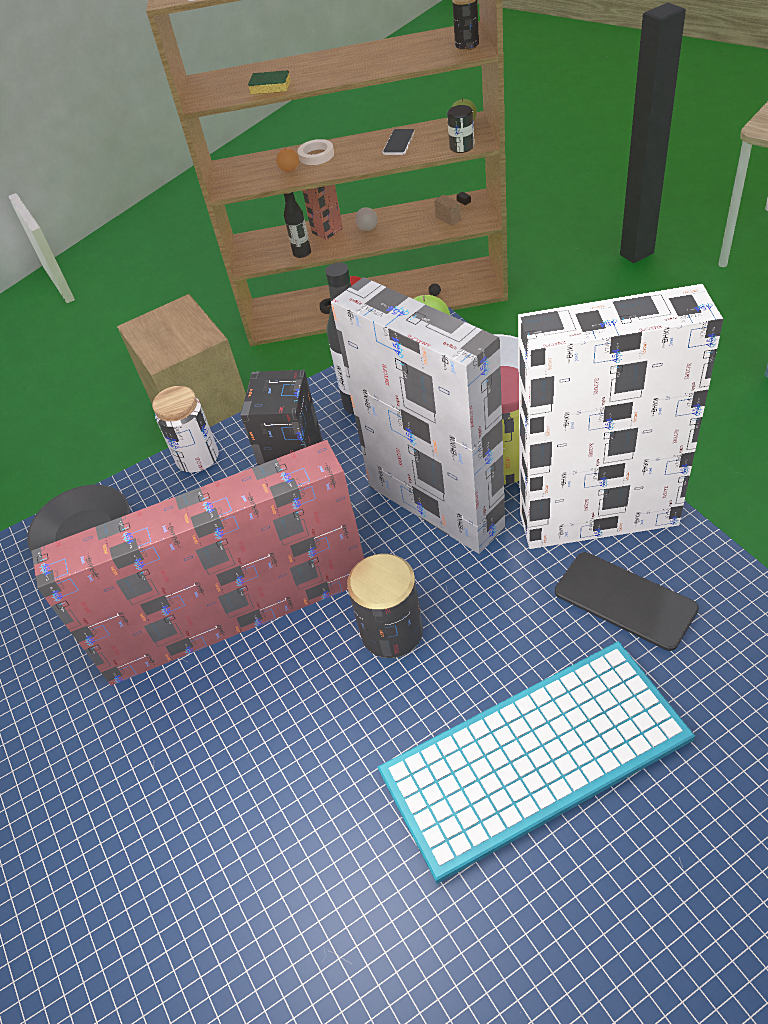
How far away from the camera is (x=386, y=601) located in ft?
2.999

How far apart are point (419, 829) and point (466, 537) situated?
1.192ft

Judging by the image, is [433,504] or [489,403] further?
[433,504]

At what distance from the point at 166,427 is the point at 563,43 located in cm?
383.4

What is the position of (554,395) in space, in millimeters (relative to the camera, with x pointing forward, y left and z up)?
(878, -174, 119)

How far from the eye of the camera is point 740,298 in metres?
2.771

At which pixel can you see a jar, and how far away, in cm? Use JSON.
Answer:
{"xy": [185, 428], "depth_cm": 116.1}

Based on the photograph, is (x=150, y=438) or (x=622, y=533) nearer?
(x=622, y=533)

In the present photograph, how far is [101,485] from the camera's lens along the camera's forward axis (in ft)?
3.964

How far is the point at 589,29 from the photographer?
4.193 meters

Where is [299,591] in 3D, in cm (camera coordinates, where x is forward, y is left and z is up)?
(103.1, 10.1, -9.5)

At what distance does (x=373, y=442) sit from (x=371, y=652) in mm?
263

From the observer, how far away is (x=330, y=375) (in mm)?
1330

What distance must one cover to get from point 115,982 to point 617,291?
2590mm

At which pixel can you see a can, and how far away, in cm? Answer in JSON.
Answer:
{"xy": [386, 605], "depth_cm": 91.3}

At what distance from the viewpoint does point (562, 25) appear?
4261 millimetres

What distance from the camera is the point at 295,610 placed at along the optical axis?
1.054 meters

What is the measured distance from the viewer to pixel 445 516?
1073mm
